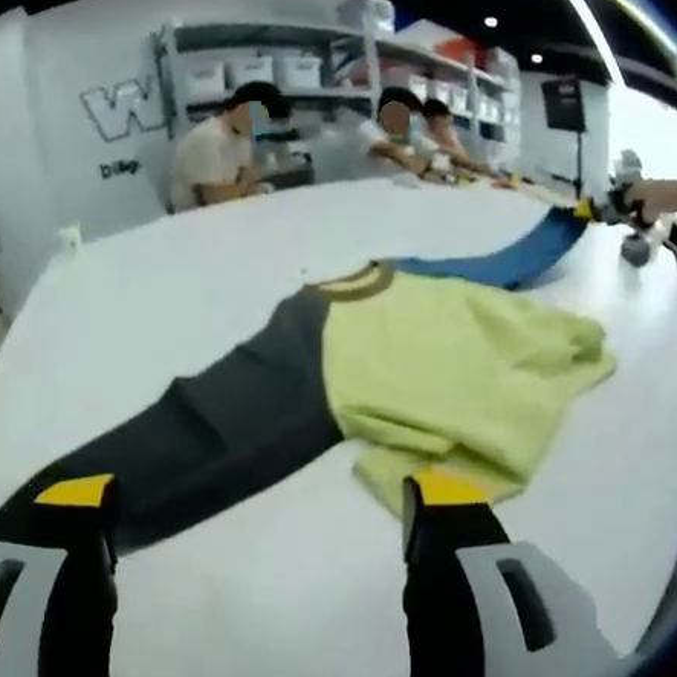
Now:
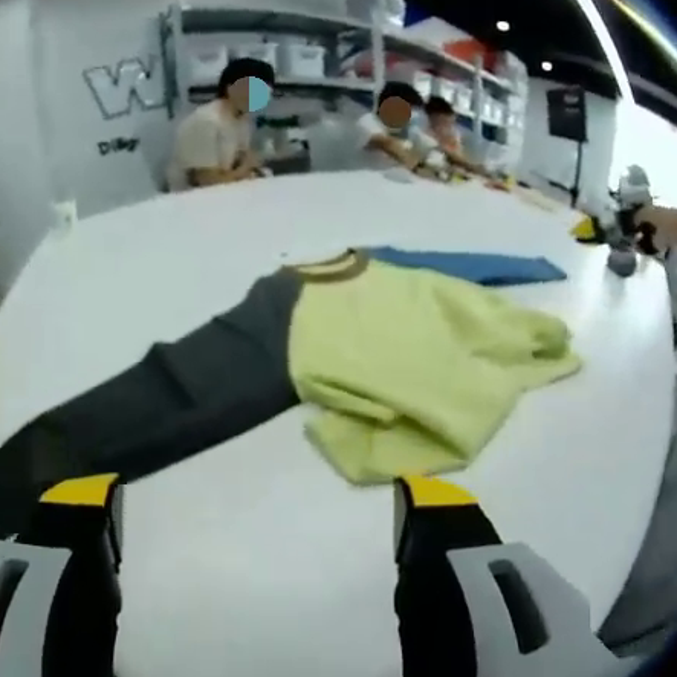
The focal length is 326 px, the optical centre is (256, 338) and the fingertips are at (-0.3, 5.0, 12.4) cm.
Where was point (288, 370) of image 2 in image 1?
[326, 402]
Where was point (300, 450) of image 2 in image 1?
[348, 491]
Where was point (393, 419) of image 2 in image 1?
[448, 450]
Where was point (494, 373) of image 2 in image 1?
[538, 385]
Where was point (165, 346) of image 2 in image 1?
[186, 380]
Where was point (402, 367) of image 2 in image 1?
[447, 388]
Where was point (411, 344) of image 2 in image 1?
[452, 361]
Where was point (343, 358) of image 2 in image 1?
[381, 383]
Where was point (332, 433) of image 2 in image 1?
[384, 470]
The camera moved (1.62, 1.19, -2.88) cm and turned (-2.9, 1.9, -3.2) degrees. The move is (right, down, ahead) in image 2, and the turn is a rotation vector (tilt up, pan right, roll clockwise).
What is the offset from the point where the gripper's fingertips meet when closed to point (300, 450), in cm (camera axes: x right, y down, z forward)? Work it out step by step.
In image 1: (348, 491)
Lens distortion: too large to triangulate
Depth ≈ 22.8 cm
Right of the camera ≈ 3.2 cm
Down from the camera ≈ 8.2 cm
From the fingertips = (right, down, depth) − fingertips = (3.2, 8.2, 22.8) − (-0.3, 5.0, 12.4) = (3.5, 3.2, 10.4) cm
Between the fingers? no
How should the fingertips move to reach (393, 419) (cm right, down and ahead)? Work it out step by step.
In image 1: (448, 450)
Lens distortion: too large to triangulate
Depth ≈ 23.1 cm
Right of the camera ≈ 10.6 cm
Down from the camera ≈ 6.3 cm
From the fingertips = (right, down, depth) − fingertips = (10.6, 6.3, 23.1) − (-0.3, 5.0, 12.4) = (10.9, 1.3, 10.7) cm
Between the fingers? no
